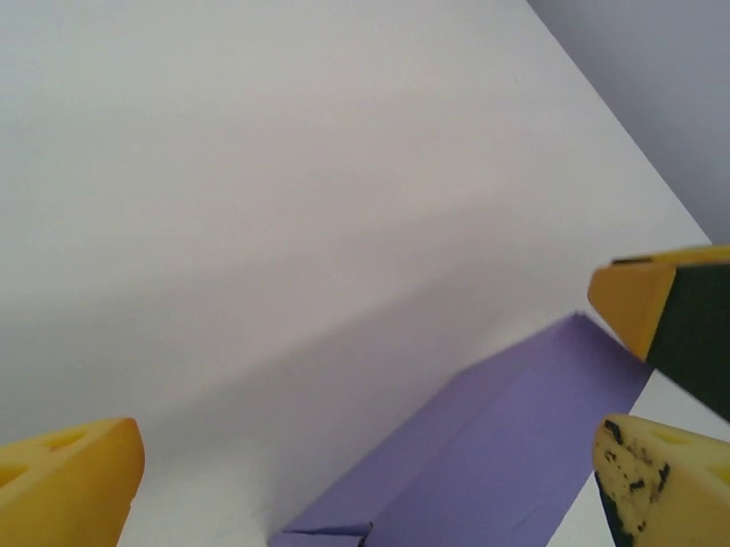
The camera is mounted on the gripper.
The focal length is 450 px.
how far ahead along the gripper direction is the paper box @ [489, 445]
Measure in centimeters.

4.2

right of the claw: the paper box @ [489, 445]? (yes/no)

yes

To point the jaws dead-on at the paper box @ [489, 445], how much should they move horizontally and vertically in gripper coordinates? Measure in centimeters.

right by 4.1, then down by 4.7

